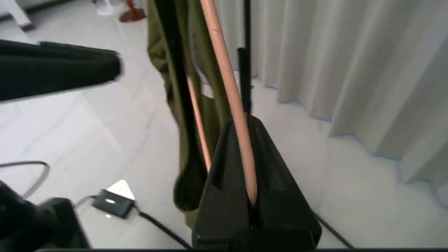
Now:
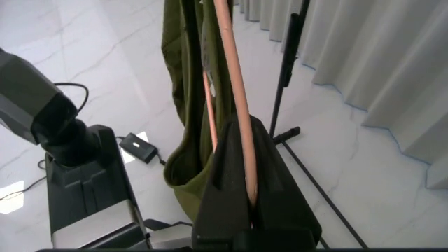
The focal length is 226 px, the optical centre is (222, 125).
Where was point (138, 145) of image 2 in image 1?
[113, 201]
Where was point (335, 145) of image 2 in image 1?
[311, 159]
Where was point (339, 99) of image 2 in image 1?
[304, 114]
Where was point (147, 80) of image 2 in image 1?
[114, 129]
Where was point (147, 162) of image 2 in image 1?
[124, 217]
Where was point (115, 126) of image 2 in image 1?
[85, 185]
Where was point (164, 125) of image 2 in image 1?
[137, 173]
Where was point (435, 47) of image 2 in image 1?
[371, 55]
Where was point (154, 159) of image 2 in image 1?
[131, 213]
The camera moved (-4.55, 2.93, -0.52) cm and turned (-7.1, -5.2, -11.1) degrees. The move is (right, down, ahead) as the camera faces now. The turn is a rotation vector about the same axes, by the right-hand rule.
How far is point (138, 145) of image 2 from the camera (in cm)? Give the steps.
Same point in image 1: (113, 201)
Lens distortion: small
Without the rotation = (113, 201) rotated by (7.1, 5.2, 11.1) degrees = (131, 150)
Shift in x = 131 - 138 = -7 px, too small to triangulate
Estimated depth ≈ 125.9 cm
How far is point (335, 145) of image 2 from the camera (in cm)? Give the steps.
Same point in image 1: (311, 159)
Lens distortion: small
Without the rotation = (311, 159) rotated by (7.1, 5.2, 11.1) degrees = (328, 151)
Shift in x = 328 - 335 = -7 px, too small to triangulate
Estimated depth ≈ 123.9 cm
